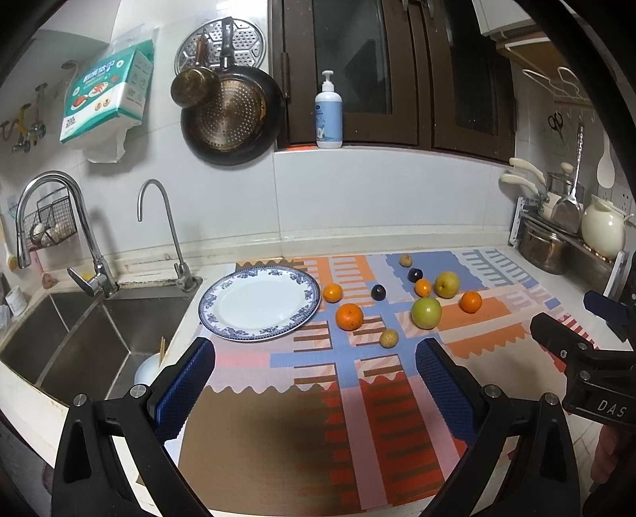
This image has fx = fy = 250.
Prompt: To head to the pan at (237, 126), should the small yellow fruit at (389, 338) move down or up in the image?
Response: up

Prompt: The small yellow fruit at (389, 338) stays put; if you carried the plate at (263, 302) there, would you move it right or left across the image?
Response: right

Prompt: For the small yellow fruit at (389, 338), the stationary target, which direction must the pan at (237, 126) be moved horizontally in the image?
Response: right

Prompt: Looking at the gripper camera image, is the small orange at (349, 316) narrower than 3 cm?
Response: no

